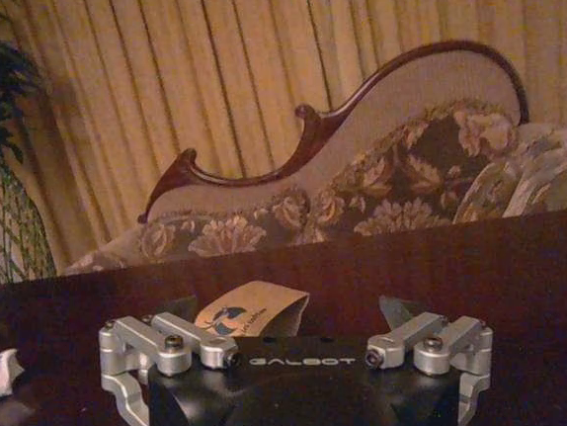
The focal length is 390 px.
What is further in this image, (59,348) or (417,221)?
(417,221)

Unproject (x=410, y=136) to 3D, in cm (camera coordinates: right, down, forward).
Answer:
(42.1, -25.3, 129.7)

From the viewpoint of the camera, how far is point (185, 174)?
177.6cm

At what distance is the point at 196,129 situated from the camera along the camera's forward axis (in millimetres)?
2256

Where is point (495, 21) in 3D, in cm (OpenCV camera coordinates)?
(99.8, -90.4, 184.1)

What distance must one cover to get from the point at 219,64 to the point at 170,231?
1.067 meters

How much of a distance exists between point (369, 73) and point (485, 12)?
0.582m

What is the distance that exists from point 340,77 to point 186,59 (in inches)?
33.83

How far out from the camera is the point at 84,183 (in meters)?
2.467

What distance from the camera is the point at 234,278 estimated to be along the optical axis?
0.436 m

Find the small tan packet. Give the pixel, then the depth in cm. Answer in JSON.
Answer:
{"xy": [243, 313], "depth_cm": 26.6}

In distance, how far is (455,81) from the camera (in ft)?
4.678

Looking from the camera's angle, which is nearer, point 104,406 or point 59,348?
point 104,406

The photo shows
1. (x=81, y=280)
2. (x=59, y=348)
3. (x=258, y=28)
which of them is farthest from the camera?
(x=258, y=28)

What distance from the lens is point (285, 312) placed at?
272mm

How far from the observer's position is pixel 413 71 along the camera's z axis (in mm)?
1466

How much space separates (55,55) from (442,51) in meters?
2.148

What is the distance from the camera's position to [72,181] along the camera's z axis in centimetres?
248.1
